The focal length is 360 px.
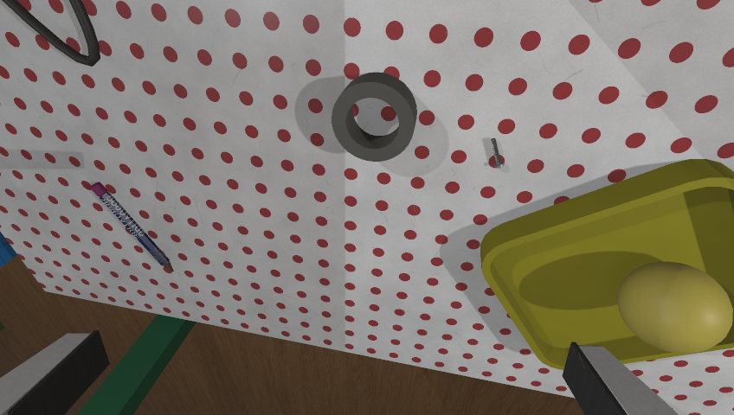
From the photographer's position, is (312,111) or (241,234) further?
(241,234)

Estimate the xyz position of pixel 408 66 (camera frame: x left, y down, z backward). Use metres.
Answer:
(-0.024, -0.082, -0.209)

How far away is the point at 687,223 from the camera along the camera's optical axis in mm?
229

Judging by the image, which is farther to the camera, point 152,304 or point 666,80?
point 152,304

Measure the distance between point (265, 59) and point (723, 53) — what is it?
24.2 centimetres

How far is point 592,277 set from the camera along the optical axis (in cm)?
26.9

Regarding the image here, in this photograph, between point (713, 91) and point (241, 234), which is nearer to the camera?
point (713, 91)

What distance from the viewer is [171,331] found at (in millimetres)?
1793

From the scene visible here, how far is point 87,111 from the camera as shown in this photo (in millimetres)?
274

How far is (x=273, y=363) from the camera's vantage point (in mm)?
2169

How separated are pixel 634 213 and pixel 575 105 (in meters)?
0.086

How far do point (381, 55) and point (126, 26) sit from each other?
0.163m

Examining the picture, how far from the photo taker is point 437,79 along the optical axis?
21.1 centimetres

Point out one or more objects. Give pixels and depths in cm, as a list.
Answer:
- ball [675,307]: 21.1 cm
- bolt [496,154]: 22.6 cm
- pencil [131,224]: 33.1 cm
- tray [599,254]: 25.5 cm

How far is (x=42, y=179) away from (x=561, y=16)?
0.423 m

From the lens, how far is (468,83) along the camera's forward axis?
20.8 centimetres

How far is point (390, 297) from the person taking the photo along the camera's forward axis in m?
0.330

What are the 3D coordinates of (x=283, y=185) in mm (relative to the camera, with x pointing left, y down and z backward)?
(64, -17, -278)
